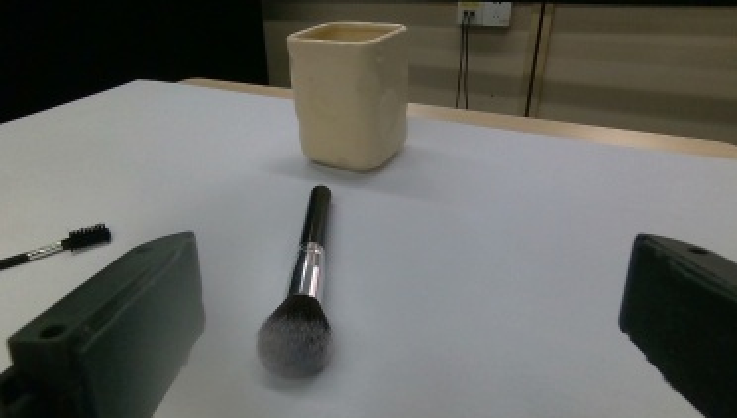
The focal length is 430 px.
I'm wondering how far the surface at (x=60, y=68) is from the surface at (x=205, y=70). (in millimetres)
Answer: I'd say 393 mm.
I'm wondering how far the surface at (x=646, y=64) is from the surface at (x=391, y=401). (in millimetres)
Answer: I'd say 1457 mm.
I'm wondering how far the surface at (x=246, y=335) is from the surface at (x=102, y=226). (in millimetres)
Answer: I'd say 160 mm.
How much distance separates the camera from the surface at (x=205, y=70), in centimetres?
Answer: Estimated at 133.3 cm.
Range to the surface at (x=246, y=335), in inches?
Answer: Close to 8.8 in.
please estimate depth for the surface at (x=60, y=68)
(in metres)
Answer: Depth: 1.029 m.
